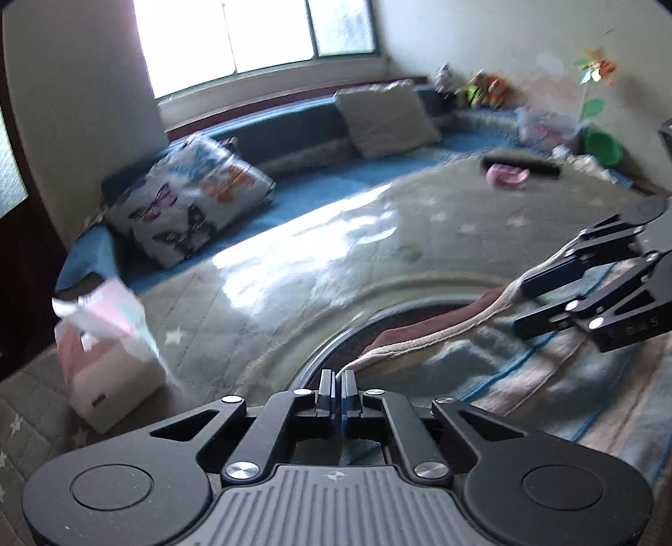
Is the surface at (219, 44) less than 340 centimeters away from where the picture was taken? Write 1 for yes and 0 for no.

1

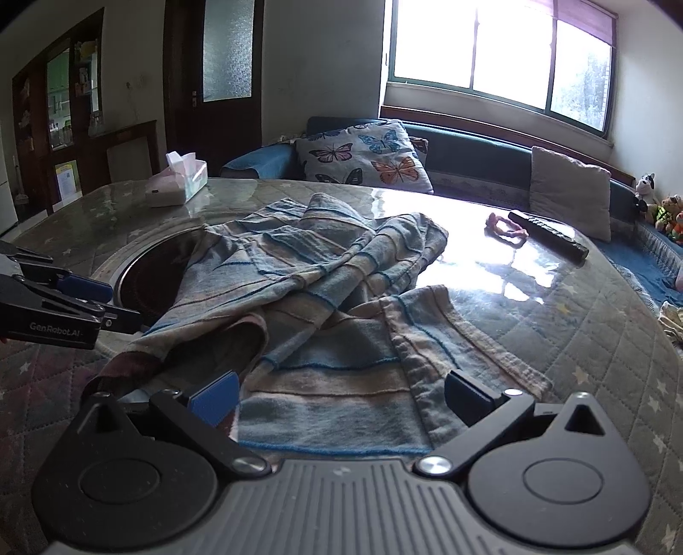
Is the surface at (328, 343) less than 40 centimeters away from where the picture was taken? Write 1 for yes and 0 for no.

1

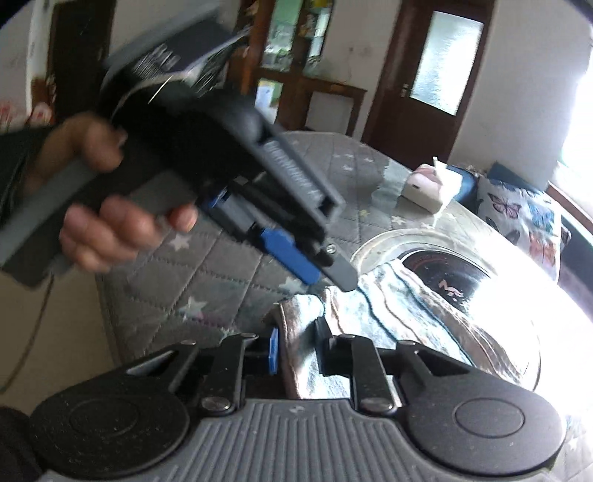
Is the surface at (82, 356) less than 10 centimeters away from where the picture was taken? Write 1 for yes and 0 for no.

0

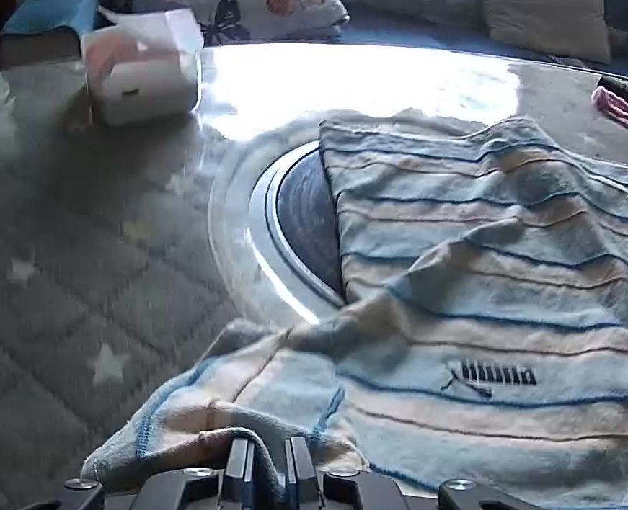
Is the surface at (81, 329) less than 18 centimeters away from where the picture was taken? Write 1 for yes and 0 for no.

0

